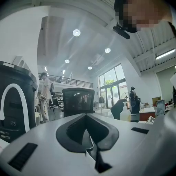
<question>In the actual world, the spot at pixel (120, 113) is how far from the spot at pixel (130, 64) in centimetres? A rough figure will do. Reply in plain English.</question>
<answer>The straight-line distance between the spot at pixel (120, 113) and the spot at pixel (130, 64) is 498 cm.</answer>
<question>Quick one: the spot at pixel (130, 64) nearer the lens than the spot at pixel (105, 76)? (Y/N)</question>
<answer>Y</answer>
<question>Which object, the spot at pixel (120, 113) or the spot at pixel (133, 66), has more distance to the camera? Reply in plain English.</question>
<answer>Comparing how far the spot at pixel (120, 113) and the spot at pixel (133, 66) are from the camera, the farther is the spot at pixel (133, 66).</answer>
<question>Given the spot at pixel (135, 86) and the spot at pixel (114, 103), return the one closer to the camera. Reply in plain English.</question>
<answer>Between the spot at pixel (135, 86) and the spot at pixel (114, 103), the one closer to the camera is the spot at pixel (135, 86).</answer>
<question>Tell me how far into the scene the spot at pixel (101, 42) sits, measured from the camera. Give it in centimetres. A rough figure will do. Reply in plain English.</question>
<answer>The spot at pixel (101, 42) appears at a camera distance of 330 cm.</answer>
